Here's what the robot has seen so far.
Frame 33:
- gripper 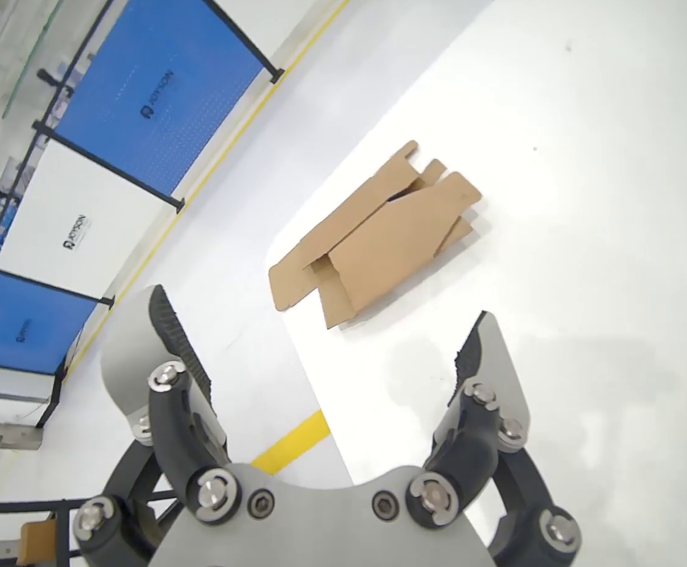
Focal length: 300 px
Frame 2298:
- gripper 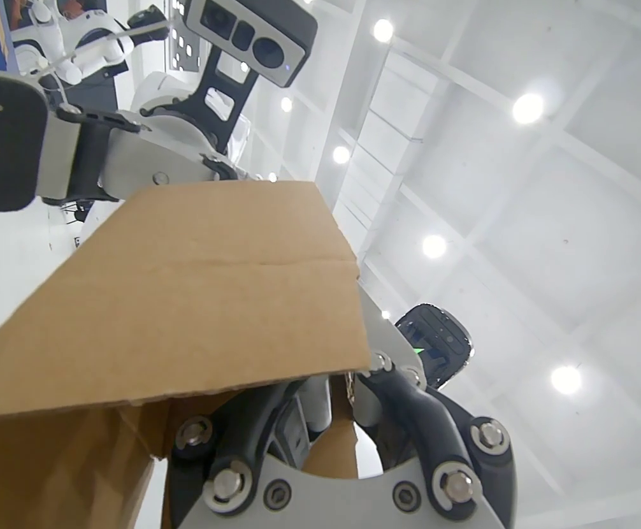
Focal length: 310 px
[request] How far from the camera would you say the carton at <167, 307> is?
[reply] 0.07 meters
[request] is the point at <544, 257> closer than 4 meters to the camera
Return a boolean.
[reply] False
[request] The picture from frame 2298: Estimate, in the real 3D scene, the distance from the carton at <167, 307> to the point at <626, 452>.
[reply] 9.64 meters
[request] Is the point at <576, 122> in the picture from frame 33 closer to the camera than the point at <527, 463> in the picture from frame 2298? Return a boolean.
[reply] True
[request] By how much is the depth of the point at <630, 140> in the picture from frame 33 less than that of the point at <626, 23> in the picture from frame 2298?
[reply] 4.31 meters
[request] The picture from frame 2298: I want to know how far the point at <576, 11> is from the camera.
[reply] 5.06 meters
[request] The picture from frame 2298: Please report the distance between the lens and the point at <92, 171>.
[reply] 0.17 meters
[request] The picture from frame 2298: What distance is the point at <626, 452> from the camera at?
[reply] 5.57 meters
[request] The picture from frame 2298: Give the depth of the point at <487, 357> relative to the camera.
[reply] 7.75 meters
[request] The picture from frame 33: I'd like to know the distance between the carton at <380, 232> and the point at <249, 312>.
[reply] 1.21 meters
